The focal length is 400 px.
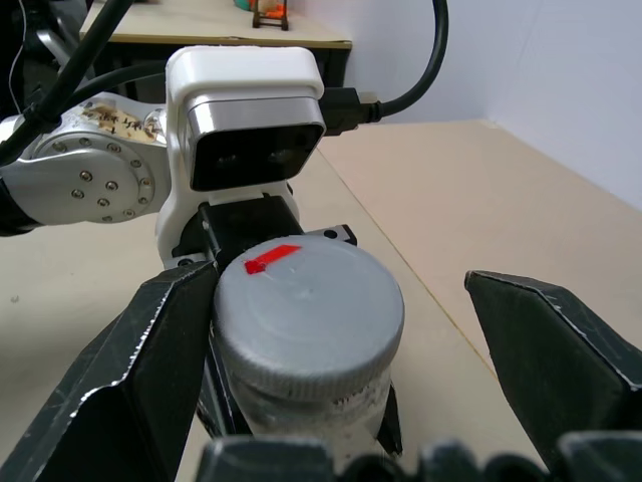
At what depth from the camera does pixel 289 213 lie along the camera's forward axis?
0.160 metres

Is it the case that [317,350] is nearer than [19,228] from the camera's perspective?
Yes

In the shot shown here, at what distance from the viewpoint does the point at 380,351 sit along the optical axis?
8.5cm

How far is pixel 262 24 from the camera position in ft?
4.407

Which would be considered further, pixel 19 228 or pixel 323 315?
pixel 19 228

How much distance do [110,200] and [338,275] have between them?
0.480 ft

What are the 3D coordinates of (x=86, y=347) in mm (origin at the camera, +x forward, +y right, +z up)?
(63, -36, -17)

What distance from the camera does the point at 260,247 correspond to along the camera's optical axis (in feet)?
0.362

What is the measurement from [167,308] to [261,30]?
1407 millimetres

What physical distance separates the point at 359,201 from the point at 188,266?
1.328 ft

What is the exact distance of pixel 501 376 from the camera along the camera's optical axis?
88mm

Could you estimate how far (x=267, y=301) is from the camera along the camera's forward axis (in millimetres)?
93

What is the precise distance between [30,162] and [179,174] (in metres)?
0.084

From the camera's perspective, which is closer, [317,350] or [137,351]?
[137,351]

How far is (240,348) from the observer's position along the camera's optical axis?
3.31 inches

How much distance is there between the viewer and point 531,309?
0.076 m

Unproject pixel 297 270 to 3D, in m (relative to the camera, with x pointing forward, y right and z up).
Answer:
(0.102, -0.005, -0.008)

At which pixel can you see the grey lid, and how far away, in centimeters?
[310, 312], 9.1 centimeters
